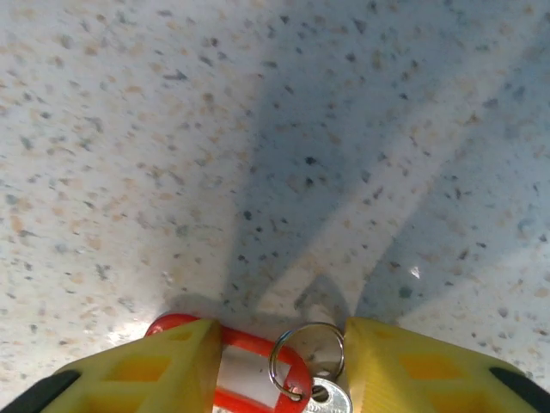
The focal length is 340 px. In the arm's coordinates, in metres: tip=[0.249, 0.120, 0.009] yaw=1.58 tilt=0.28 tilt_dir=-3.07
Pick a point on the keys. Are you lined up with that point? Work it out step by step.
Keys: pixel (250, 362)
Where the gripper would land: (281, 333)
Error right in the image ≈ -0.009 m
Error up in the image ≈ -0.008 m
Image right, in the arm's axes = (cos(yaw), sin(yaw)) = (cos(1.58), sin(1.58)) = (-0.009, 1.000)
Image up, in the arm's axes = (-sin(yaw), cos(yaw)) = (-1.000, -0.009)
Move = error right × image right + error up × image up = -0.009 × (-0.009, 1.000) + (-0.008) × (-1.000, -0.009) = (0.008, -0.009) m
New position = tip + move = (0.249, 0.120) + (0.008, -0.009) = (0.257, 0.111) m
Distance to move = √(0.008² + (-0.009)²) = 0.012 m
Lined up (within 0.02 m)? 0.012 < 0.02, so yes
